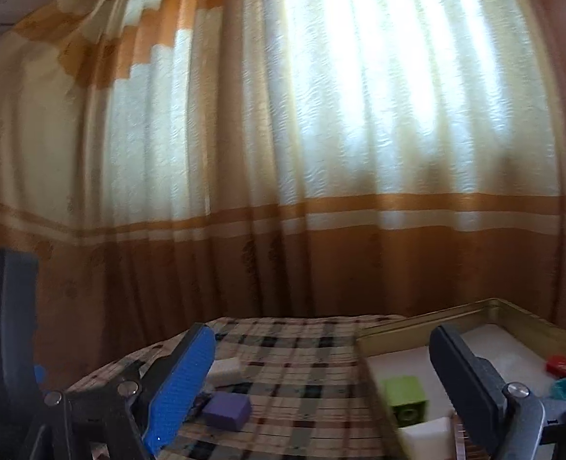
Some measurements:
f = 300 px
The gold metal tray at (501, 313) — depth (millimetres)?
286
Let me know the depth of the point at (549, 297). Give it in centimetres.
35.5
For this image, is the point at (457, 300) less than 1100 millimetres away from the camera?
Yep.
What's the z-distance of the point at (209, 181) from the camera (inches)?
30.4
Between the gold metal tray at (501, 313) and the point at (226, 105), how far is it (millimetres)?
715
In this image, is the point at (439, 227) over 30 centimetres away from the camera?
Yep.
